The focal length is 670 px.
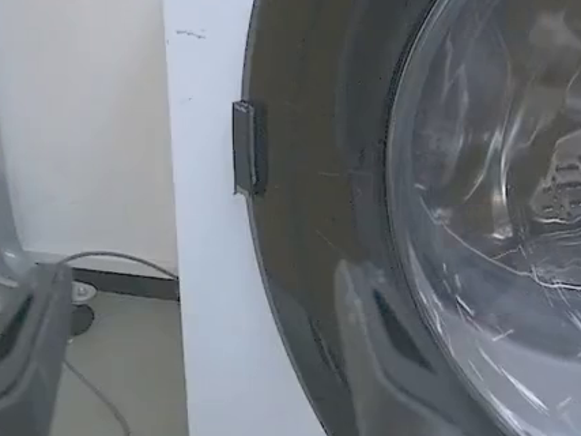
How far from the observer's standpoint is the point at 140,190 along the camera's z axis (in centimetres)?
107.4

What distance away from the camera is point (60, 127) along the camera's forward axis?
1.052 m

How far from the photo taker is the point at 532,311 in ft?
1.592

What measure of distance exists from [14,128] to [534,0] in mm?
896

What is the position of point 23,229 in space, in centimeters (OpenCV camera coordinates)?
(-47.9, 2.1, 115.1)

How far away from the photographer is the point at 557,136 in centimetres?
45.4

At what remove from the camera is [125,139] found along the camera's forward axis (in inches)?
40.96

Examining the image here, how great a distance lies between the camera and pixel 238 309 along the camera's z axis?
498 millimetres

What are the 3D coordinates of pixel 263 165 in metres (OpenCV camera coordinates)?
(-0.018, -0.032, 0.416)

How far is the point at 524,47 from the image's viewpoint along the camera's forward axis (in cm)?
42.5

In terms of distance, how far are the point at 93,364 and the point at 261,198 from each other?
0.666 m

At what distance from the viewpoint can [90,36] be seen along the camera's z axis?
981 millimetres

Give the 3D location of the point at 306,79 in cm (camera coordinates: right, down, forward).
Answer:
(0.8, -8.1, 39.9)

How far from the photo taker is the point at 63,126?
1.051 metres
